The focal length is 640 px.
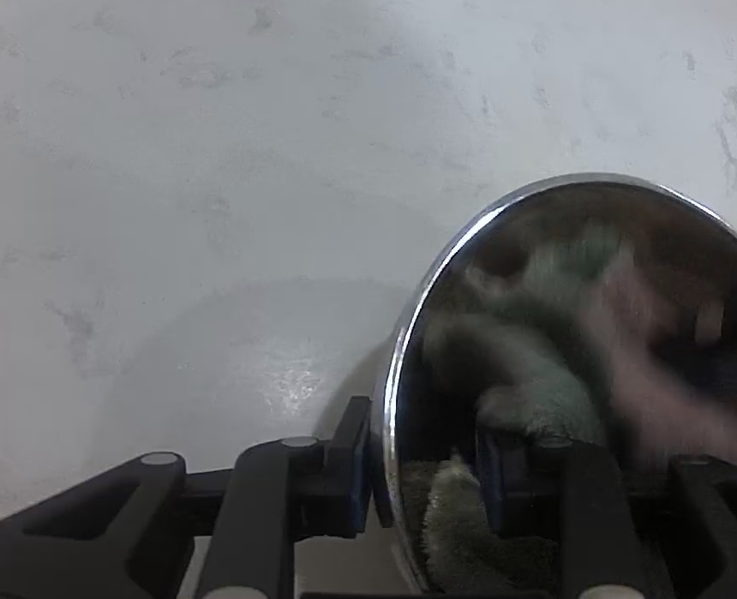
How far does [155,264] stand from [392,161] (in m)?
0.084

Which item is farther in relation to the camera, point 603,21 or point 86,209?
point 603,21

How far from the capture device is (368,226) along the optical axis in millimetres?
197

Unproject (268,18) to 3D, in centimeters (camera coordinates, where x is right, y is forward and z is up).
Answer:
(-3.8, 21.6, 10.2)

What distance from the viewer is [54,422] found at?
15.5cm

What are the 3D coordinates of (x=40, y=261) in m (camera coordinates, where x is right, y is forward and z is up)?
(-0.095, 0.168, 0.010)

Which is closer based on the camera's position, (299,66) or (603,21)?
(299,66)

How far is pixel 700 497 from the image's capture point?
7.8 cm

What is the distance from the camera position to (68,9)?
197 mm

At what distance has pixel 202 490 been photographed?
3.74 inches

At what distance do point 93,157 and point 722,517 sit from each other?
187 millimetres

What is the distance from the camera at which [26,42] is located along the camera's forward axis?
189 millimetres

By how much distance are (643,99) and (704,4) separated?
0.114 m

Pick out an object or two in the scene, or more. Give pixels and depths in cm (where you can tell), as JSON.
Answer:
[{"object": "steel bowl", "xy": [611, 363]}, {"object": "marble table", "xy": [152, 105], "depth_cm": 19.3}]

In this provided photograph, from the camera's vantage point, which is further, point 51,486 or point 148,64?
point 148,64

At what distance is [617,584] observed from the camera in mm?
63

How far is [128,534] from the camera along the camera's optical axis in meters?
0.074

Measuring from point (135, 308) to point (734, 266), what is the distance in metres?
0.167
